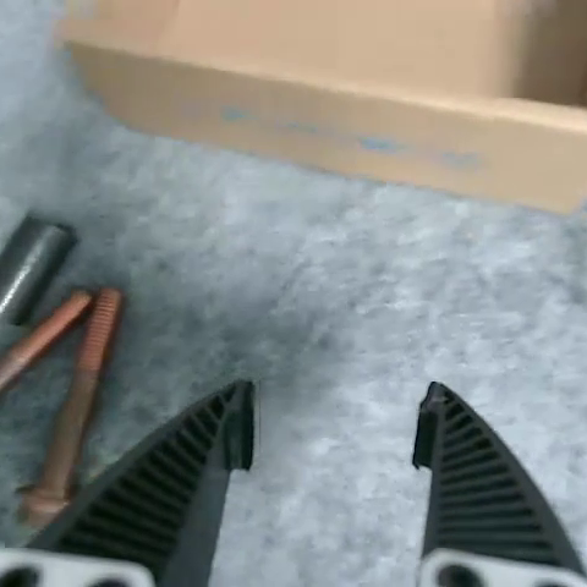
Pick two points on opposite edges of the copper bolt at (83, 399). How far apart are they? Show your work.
Actual size ≈ 7.4 cm
Opposite edges: (34, 526), (122, 298)
Apparent size = √((122 − 34)² + (526 − 298)²) = 244 px
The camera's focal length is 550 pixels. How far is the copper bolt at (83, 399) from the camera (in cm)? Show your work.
Depth = focal length × actual size / apparent size = 550 × 7.4 / 244 = 16.7 cm
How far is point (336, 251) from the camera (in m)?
0.180
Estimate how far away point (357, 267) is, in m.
0.178
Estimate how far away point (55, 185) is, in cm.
19.4
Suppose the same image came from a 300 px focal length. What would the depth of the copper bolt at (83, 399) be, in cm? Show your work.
Depth = focal length × actual size / apparent size = 300 × 7.4 / 244 = 9.1 cm
